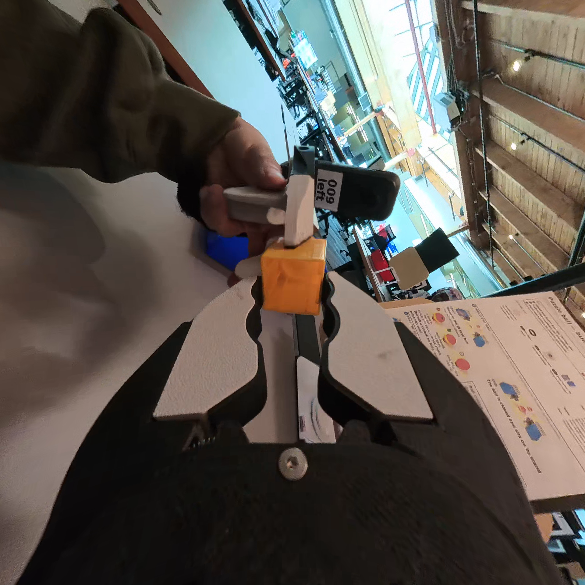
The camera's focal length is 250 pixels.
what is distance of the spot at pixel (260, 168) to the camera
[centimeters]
17.9

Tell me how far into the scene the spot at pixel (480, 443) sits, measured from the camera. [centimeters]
5.7

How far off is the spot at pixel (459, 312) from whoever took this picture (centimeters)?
44.2

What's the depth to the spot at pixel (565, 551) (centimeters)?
191.0

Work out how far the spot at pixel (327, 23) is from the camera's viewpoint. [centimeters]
462.8

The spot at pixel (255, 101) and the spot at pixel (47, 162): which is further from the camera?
spot at pixel (255, 101)

